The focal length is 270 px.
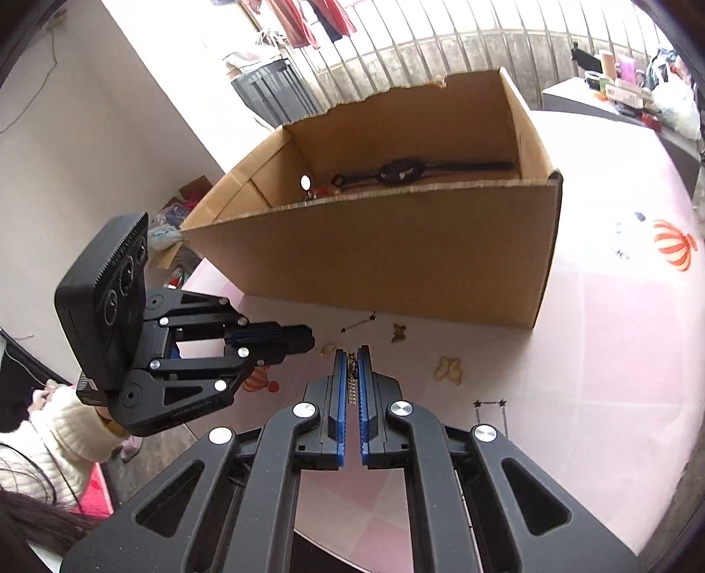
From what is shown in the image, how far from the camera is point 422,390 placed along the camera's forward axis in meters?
0.162

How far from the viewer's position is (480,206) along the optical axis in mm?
91

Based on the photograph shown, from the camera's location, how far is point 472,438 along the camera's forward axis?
0.064 metres

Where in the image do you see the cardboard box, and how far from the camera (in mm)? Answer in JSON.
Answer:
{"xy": [396, 264], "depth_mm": 146}

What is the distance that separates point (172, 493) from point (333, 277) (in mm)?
159

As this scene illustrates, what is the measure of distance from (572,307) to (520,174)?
0.156m

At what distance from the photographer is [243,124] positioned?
3.122 ft

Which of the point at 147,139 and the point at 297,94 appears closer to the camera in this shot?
the point at 147,139

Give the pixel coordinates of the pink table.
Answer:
(594, 352)

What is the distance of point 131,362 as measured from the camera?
127 millimetres

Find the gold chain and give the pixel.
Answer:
[352,375]

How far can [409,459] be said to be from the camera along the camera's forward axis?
0.211 ft

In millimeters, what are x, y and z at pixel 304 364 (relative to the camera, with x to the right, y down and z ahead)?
(-36, 60, 215)

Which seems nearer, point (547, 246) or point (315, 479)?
point (547, 246)

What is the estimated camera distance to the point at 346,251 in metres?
0.152

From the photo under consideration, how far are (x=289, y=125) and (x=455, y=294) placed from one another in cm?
32.4

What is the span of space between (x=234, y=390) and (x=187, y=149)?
3.880ft

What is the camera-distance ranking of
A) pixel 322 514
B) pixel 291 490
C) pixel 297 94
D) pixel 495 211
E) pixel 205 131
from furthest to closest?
pixel 297 94 → pixel 205 131 → pixel 322 514 → pixel 495 211 → pixel 291 490

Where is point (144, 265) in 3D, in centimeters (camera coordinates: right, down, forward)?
(-13.9, -1.8, 14.7)

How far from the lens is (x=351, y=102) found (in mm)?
267
